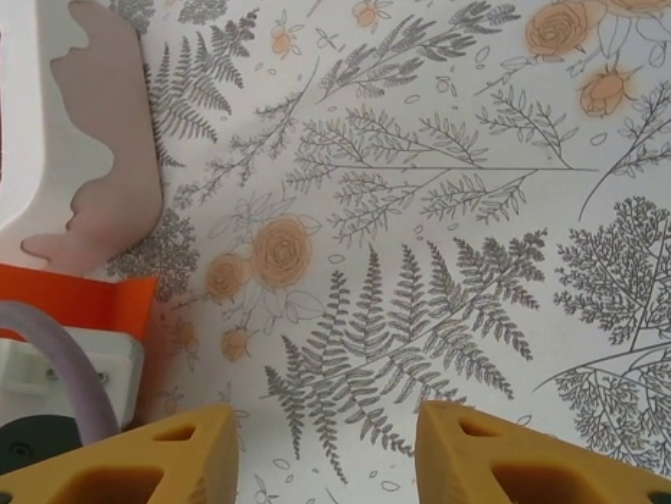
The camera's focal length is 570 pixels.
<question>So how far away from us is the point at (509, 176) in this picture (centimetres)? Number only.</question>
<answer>25.4</answer>
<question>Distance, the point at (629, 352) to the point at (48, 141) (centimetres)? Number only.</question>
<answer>29.1</answer>
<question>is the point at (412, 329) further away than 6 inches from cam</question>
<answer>yes</answer>
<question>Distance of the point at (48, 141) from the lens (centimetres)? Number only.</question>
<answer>29.3</answer>
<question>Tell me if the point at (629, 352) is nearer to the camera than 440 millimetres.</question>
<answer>yes</answer>
